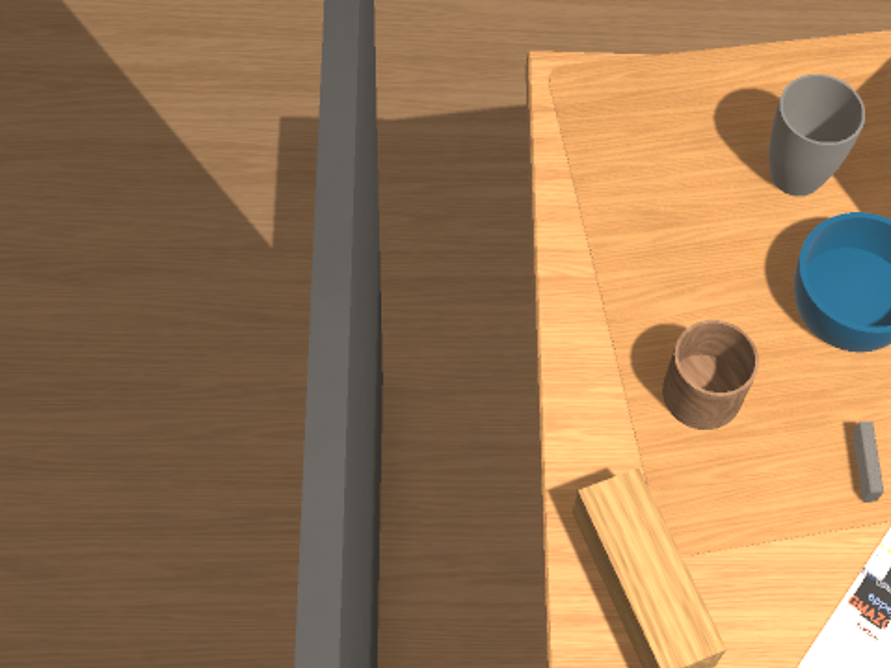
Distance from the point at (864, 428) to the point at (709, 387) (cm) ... 11.4 cm
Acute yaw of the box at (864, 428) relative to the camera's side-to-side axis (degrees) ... 89°
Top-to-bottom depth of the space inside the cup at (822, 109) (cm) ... 8.2 cm
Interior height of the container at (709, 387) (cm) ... 4.9 cm
